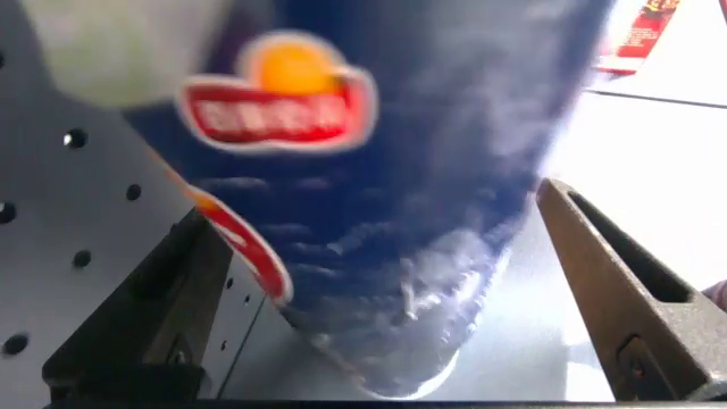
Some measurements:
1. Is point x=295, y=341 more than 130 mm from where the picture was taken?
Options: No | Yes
Yes
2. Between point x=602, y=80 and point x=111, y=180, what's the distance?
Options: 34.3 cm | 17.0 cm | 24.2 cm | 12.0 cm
34.3 cm
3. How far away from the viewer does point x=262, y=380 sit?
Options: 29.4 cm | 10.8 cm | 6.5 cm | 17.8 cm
17.8 cm
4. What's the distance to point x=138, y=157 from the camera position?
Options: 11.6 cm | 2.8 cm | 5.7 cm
11.6 cm
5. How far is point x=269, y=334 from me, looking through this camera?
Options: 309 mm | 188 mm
188 mm
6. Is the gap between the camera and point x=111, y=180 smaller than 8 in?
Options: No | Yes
Yes
